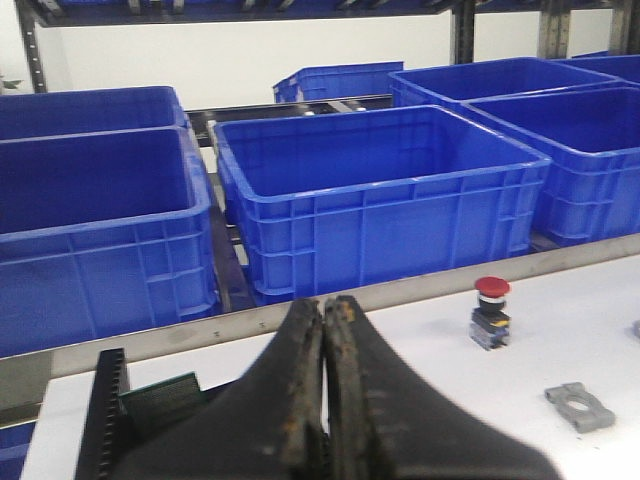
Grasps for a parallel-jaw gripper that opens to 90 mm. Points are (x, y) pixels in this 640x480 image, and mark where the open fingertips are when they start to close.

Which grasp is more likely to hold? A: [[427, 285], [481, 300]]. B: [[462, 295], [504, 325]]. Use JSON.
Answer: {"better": "B", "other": "finger_hits_object"}

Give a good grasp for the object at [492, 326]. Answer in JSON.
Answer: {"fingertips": [[464, 304], [518, 311]]}

